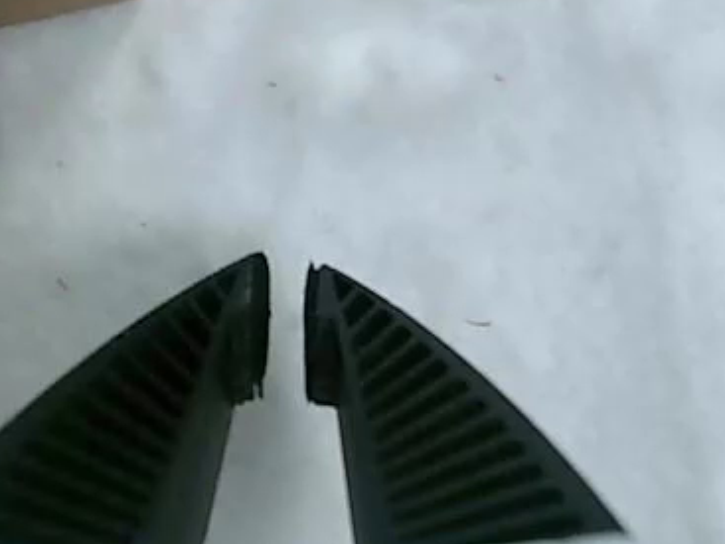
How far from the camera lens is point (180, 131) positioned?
0.186 m

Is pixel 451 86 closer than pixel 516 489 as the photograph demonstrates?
No

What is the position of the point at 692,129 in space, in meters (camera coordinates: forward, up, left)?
(0.194, 0.031, -0.071)

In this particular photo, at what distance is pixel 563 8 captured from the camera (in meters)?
0.193

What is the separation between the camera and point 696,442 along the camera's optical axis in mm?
192

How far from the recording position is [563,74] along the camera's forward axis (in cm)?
19.2

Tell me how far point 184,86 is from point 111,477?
11.1 cm

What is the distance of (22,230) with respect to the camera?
18.4 centimetres

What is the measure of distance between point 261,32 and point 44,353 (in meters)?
0.081

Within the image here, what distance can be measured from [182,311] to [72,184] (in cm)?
7.1

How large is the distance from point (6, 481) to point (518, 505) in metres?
0.051

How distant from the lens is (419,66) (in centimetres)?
19.0

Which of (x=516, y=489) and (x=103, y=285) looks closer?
(x=516, y=489)

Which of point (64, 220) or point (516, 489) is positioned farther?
point (64, 220)

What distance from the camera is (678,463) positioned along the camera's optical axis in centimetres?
19.2

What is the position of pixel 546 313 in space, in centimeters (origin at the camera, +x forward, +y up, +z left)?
(19.0, -0.9, -3.9)

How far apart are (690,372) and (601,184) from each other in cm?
4.3

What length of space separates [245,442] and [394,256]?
49 mm

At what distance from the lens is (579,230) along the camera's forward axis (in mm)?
191

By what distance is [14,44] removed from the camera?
18.4 centimetres

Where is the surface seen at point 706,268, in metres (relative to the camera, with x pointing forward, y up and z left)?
(0.193, 0.001, -0.073)
